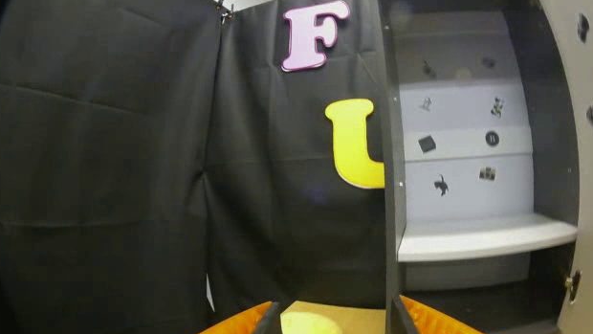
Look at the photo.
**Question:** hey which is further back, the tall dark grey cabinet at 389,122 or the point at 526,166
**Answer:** The point at 526,166

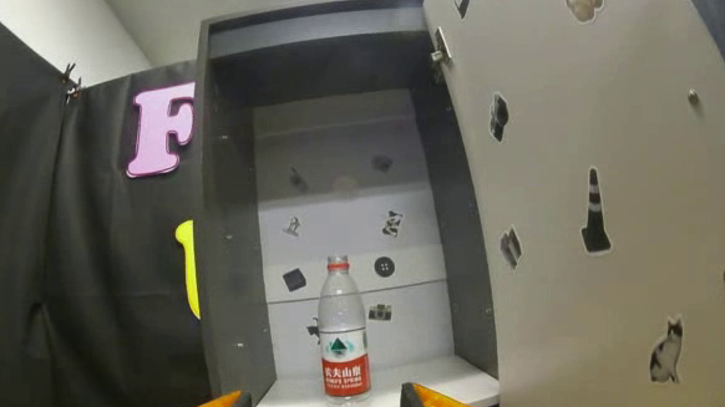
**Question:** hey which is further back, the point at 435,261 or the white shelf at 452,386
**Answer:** The point at 435,261

